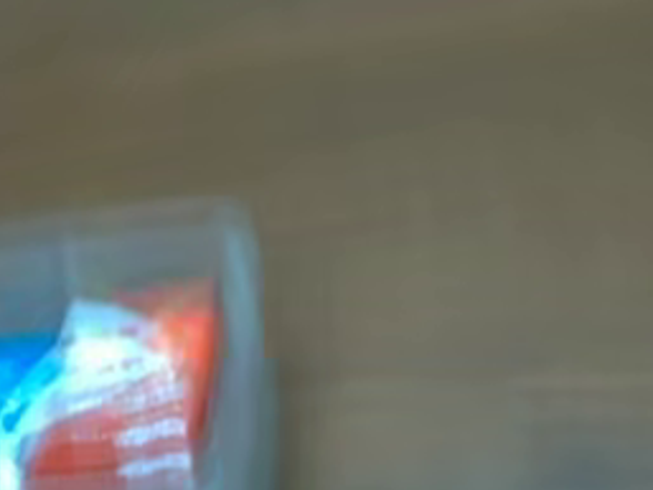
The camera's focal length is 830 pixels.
### From this vantage point, how far off is the surface at (590, 227) in cm? A rough figure will do. Digits only.
44

### What depth would a depth sensor at the camera report for the surface at (97, 39) in cm? A rough figure will do. Digits only.
71

### is the camera less than 27 cm away from the surface at (349, 79)
True or false?
False.

